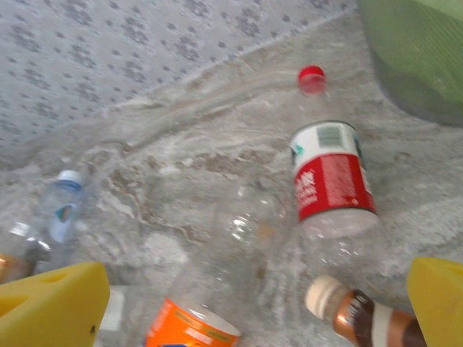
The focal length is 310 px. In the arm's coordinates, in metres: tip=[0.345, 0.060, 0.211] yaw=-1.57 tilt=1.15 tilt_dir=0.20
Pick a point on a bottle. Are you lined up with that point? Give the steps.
Bottle: at (333, 192)
Spot straight below the gripper: (353, 341)
Gap right in the picture ≈ 0.009 m, ignoring height (the point only appears left of the landing spot because of the viewpoint)
Gap up in the picture ≈ 0.101 m
Picture right, in the arm's axes = (cos(yaw), sin(yaw)) = (cos(-1.57), sin(-1.57)) = (0.001, -1.000)
Picture up, in the arm's axes = (-sin(yaw), cos(yaw)) = (1.000, 0.001)
Move = gap right * picture right + gap up * picture up = 0.009 * (0.001, -1.000) + 0.101 * (1.000, 0.001) = (0.101, -0.009) m
Target = tip + move = (0.345, 0.060) + (0.101, -0.009) = (0.446, 0.051) m
Length of the move = sqrt(0.101^2 + (-0.009)^2) = 0.101 m
Lined up (within 0.02 m)? 0.101 >= 0.02, so no
